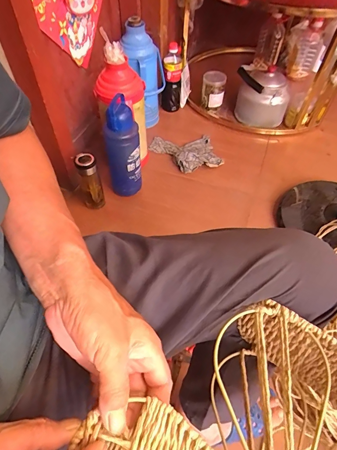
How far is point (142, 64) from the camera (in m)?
1.03
